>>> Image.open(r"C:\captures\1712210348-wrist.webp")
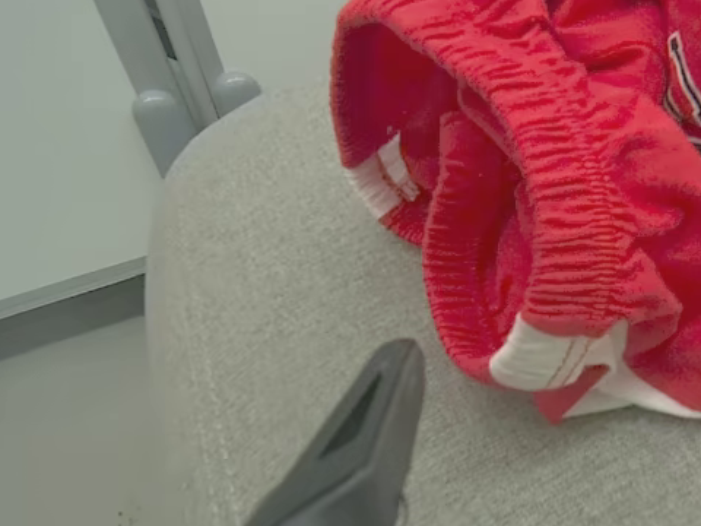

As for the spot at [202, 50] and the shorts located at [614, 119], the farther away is the spot at [202, 50].
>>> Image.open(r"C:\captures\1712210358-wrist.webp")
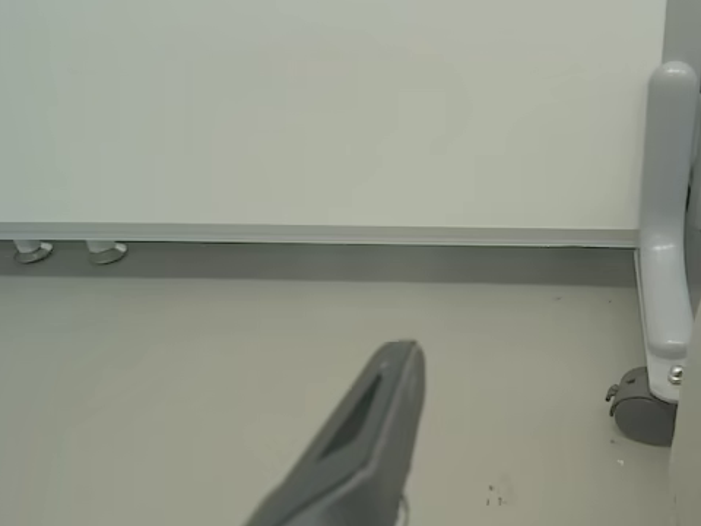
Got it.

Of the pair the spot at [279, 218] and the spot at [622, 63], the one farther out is the spot at [279, 218].
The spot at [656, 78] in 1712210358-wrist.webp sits 53.0 cm from the camera.
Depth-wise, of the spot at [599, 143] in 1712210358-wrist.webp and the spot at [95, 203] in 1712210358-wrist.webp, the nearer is the spot at [599, 143] in 1712210358-wrist.webp.
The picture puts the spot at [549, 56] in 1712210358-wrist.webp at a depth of 55.5 cm.
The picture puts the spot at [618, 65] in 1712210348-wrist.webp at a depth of 16.3 cm.
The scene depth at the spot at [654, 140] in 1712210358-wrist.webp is 55.6 cm.
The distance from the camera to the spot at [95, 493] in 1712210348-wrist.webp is 66.8 cm.
